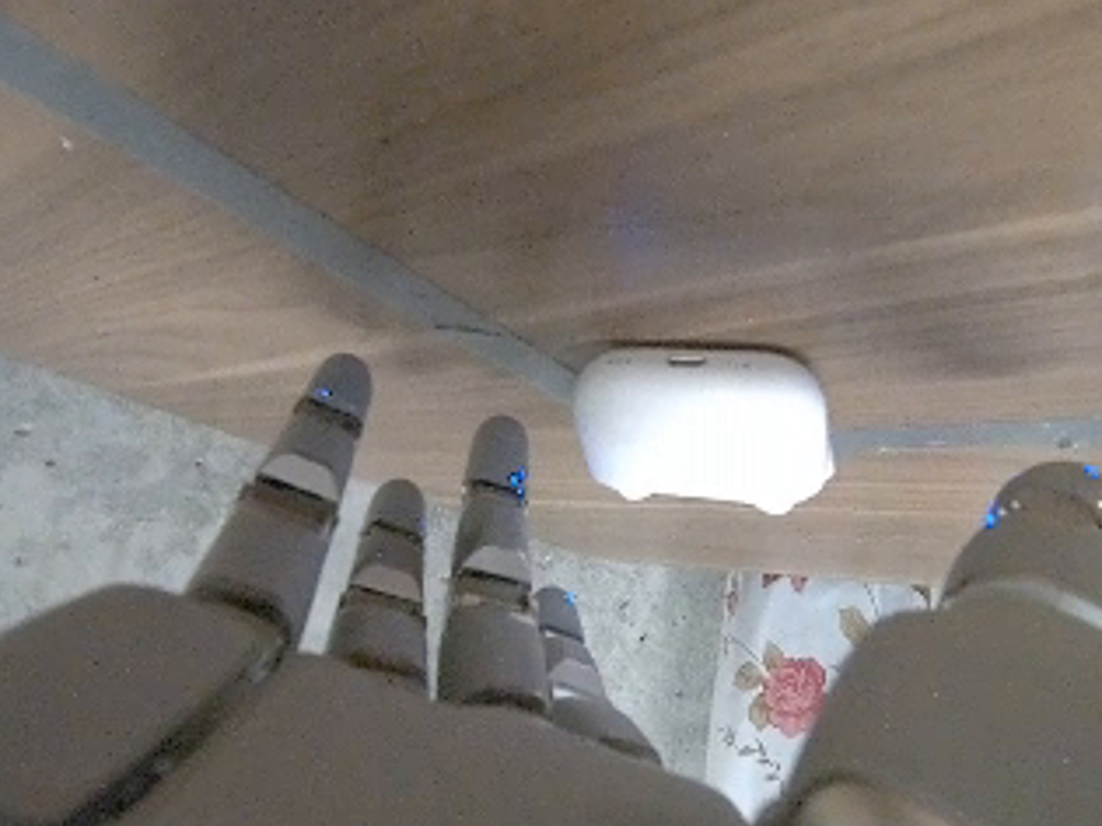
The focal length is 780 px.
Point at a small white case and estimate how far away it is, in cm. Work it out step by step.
Location: (701, 418)
Edges: (577, 422), (828, 435)
Apparent span = sqrt((828 - 577)^2 + (435 - 422)^2) = 251 px
Real span: about 5.7 cm
Depth = focal length * real span / apparent span = 780 * 5.7 / 251 = 17.7 cm
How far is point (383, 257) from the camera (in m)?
0.159
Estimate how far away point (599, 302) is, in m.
0.162
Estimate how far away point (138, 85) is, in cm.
11.8
